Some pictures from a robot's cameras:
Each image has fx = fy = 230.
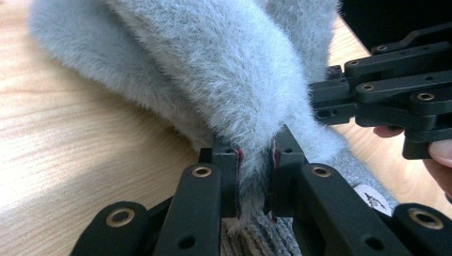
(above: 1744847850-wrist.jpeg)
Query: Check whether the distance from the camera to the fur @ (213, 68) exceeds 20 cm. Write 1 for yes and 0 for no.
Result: 0
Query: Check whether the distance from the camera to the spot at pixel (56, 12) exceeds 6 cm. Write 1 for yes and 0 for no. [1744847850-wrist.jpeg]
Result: 1
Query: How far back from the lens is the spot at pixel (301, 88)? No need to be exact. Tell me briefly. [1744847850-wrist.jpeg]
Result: 11 cm from the camera.
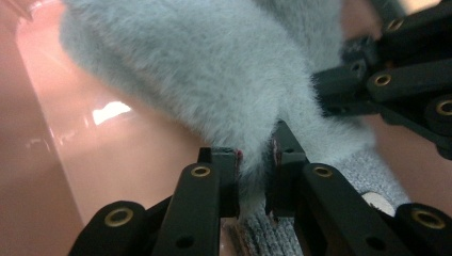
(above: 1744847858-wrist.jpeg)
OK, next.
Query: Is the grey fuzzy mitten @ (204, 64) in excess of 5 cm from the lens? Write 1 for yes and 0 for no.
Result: 1
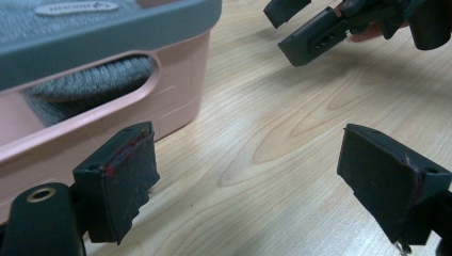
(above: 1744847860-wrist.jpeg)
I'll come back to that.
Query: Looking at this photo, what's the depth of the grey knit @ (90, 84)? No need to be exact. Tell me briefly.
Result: Somewhere near 11 cm.
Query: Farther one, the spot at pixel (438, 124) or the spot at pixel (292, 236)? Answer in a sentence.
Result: I think the spot at pixel (438, 124).
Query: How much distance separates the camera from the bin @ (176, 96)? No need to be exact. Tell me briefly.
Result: Approximately 13 cm.
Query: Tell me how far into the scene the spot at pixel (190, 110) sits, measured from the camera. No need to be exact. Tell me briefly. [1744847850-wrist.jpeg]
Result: Looks like 11 cm.
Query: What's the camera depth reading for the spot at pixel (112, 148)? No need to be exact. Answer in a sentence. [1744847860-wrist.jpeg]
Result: Its depth is about 7 cm.
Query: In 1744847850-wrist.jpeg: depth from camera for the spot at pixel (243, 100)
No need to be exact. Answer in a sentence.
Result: The spot at pixel (243, 100) sits about 9 cm away.
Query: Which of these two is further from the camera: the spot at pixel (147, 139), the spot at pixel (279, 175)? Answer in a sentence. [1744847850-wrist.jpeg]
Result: The spot at pixel (147, 139) is further away.
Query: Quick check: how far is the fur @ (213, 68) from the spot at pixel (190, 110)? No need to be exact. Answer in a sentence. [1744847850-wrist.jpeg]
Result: It comes to 3 cm.
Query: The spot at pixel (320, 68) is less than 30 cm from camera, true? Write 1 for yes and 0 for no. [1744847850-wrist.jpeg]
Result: 1
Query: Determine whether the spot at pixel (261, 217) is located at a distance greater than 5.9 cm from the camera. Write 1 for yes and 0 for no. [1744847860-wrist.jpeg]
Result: 1
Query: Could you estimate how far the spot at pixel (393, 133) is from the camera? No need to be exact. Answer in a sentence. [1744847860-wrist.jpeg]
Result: The spot at pixel (393, 133) sits about 18 cm away.
